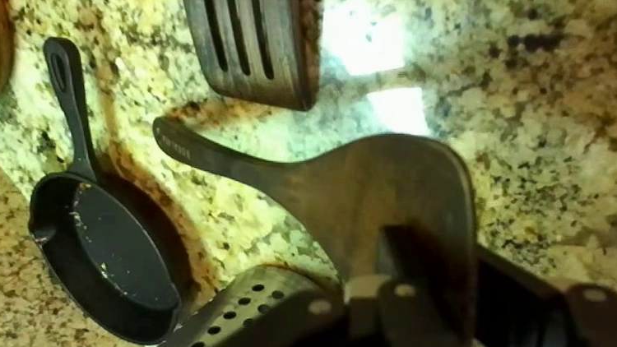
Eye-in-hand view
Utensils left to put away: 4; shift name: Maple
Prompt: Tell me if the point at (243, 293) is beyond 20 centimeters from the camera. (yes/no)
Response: yes

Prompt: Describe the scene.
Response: Several kitchen items lie on a shiny, speckled stone counter, including a small skillet, a broad paddle-like utensil, a slotted turner and a cylinder with holes in it. Dark gripper parts reach in from the bottom edge, and bright light reflects off the counter near the top.

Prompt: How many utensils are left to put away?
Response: There are 4 utensils left to put away.

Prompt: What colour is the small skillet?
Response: Black

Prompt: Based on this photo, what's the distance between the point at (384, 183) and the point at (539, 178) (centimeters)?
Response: 14.0

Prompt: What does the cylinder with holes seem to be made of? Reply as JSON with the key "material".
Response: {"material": "metal"}

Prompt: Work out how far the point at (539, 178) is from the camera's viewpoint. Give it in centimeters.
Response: 28.7

